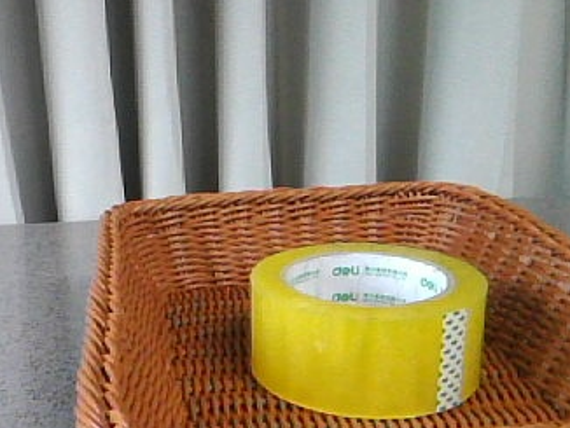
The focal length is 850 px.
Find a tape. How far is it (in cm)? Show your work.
Pixel: (366, 329)
Opposite edges: (253, 322), (481, 338)
Size in the image = sqrt((481 - 253)**2 + (338 - 322)**2) = 229 px
Actual size ~ 10.6 cm
Distance from the camera = focal length * actual size / size in the image = 850 * 10.6 / 229 = 39.3 cm
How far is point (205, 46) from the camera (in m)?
0.77
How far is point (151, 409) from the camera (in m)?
0.35
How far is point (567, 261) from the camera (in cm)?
42.2
